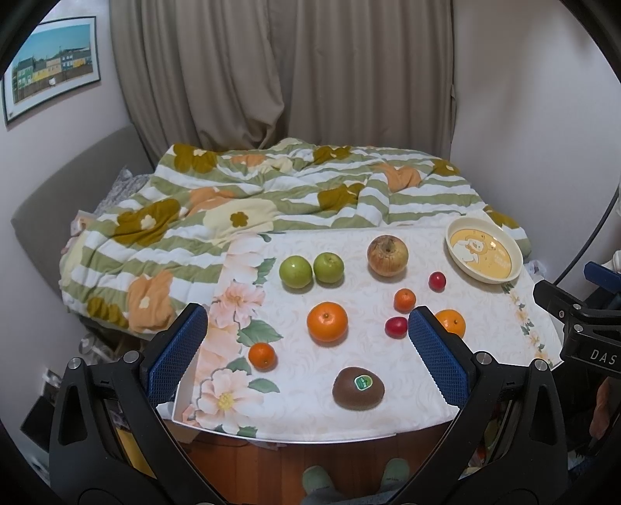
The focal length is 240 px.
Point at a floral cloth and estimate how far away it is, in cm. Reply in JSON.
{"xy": [387, 408], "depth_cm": 23.9}
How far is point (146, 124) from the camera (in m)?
1.194
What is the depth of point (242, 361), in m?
0.305
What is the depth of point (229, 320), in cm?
35.9
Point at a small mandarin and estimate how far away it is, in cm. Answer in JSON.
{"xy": [262, 356], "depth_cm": 28.4}
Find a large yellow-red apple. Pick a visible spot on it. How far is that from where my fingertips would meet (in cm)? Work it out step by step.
Where the fingertips would meet: pixel (308, 300), depth ≈ 13.1 cm
Large yellow-red apple: pixel (387, 256), depth ≈ 37.7 cm
Ahead = object depth - fingertip depth = 37.7 - 13.1 = 24.6 cm
Right of the fingertips ≈ 13.0 cm
Down from the fingertips ≈ -0.4 cm
Straight-line distance = √(ahead² + right² + down²) = √(24.6² + 13.0² + (-0.4)²) = 27.8 cm
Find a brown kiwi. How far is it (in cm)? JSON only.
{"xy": [359, 388], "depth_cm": 23.3}
